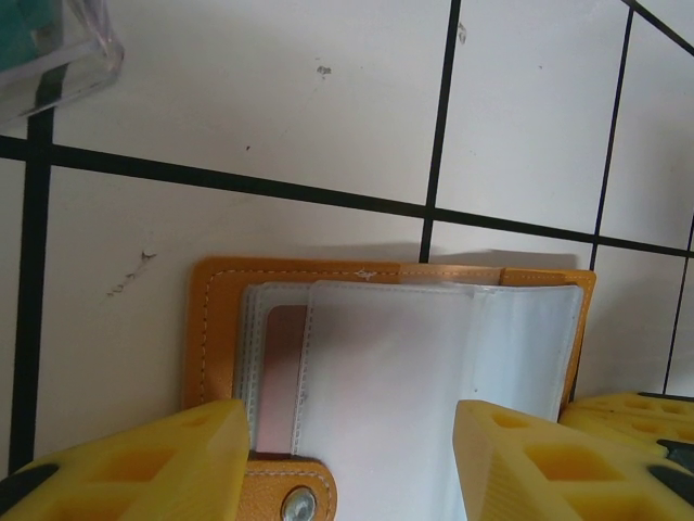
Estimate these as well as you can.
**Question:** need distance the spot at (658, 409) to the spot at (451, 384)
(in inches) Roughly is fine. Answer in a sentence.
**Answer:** I get 4 in.

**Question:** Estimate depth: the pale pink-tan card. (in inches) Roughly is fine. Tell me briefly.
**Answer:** Around 4 in.

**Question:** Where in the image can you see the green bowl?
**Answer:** I'd need a view that shows the green bowl, and this one doesn't.

